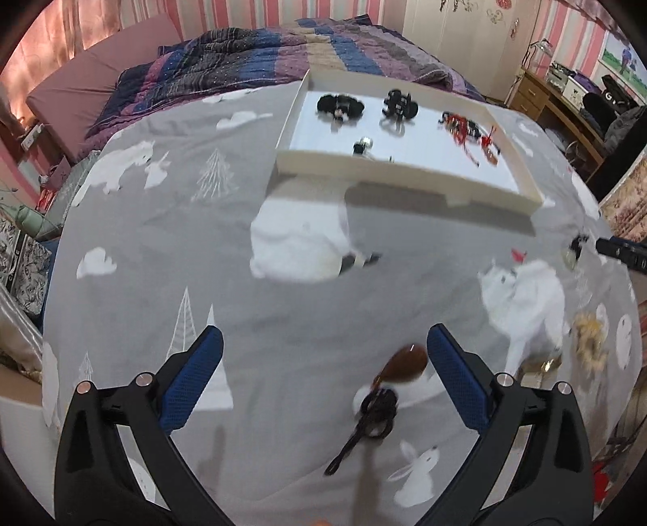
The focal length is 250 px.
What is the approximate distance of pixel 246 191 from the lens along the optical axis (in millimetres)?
237

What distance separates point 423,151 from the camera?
0.281m

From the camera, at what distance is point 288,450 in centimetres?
13.6

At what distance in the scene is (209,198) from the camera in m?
0.233

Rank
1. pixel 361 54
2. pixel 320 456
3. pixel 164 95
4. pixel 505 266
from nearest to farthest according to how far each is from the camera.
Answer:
pixel 320 456
pixel 505 266
pixel 164 95
pixel 361 54

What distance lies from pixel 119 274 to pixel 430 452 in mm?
316

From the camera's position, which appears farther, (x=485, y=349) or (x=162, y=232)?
(x=162, y=232)

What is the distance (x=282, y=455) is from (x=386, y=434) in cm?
7.4

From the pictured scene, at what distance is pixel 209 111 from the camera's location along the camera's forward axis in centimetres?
31.5

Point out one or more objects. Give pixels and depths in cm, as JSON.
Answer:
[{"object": "white tray", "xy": [404, 172], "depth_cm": 22.6}, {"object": "black scrunchie", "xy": [340, 105], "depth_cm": 28.9}, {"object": "black clip", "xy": [398, 103], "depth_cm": 28.3}, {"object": "brown pendant", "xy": [404, 360], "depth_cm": 16.3}]

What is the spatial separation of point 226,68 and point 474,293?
1.364 metres

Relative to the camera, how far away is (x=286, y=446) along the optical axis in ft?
0.452

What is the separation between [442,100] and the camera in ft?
1.090

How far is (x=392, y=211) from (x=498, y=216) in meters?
0.141

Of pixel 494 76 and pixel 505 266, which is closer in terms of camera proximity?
pixel 505 266

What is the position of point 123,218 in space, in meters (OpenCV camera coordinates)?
(-0.230, -0.045, 0.218)

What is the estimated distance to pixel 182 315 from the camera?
0.580 ft

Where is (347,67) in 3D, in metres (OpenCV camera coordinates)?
(0.110, -0.854, 0.879)
